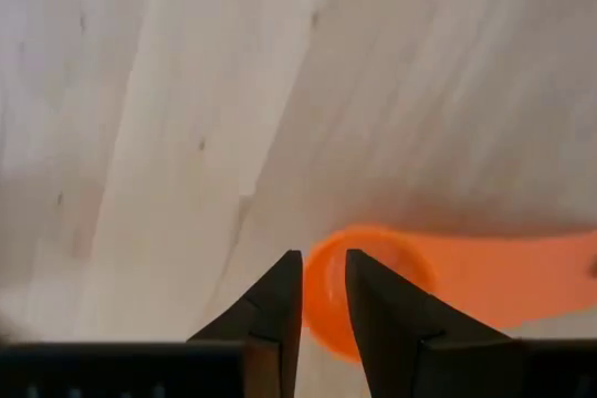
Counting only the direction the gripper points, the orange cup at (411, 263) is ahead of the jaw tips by 3.2 cm.
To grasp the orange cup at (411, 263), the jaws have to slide right.
